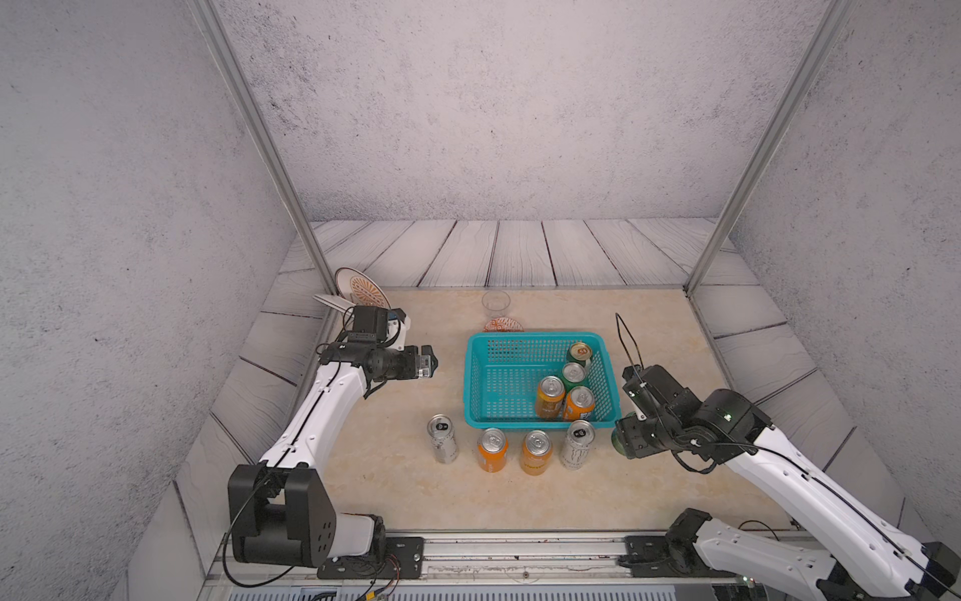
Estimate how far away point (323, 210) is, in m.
1.052
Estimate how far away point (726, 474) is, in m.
0.860
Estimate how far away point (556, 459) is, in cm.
87.7
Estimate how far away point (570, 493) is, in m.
0.831
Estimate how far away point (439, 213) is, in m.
1.061
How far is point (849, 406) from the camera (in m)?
0.724
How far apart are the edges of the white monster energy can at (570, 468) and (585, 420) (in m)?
0.127
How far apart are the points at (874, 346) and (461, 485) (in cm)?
83.2
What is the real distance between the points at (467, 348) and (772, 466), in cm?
66.1
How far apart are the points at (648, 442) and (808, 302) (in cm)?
52.8
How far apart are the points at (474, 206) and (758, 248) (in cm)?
74.3
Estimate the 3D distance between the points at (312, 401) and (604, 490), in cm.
64.8
